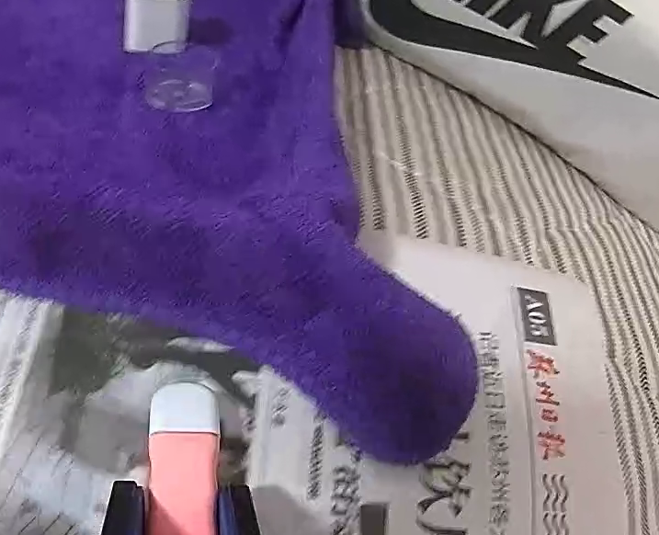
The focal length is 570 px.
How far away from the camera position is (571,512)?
0.143 meters

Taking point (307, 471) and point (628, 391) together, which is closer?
point (307, 471)

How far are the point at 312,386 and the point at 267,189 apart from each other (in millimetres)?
52

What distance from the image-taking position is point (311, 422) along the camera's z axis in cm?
14.0

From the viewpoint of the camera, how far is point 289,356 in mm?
138

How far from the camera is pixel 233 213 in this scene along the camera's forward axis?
12.7 centimetres

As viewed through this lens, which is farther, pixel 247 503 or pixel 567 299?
pixel 567 299

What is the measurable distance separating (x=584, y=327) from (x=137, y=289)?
5.78 inches

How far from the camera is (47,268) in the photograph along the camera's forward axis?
0.131 m

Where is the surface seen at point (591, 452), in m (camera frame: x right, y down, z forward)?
(0.085, 0.052, 0.157)

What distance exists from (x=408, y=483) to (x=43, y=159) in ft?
0.498

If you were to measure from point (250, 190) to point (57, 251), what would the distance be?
0.209ft

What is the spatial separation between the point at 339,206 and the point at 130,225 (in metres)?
0.051

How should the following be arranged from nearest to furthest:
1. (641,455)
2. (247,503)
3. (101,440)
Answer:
(247,503) < (101,440) < (641,455)

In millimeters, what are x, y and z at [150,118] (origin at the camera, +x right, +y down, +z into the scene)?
(-63, -57, 197)

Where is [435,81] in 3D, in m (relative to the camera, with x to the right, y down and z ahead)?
(0.060, -0.099, 0.288)

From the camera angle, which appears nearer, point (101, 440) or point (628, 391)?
point (101, 440)

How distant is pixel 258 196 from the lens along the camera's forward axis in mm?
147

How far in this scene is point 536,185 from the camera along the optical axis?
25.2 centimetres

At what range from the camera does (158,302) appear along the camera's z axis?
0.137 m

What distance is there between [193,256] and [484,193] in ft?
0.476

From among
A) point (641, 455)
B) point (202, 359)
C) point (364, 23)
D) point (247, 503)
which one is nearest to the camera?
point (247, 503)

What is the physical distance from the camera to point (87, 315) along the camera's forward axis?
0.142 metres
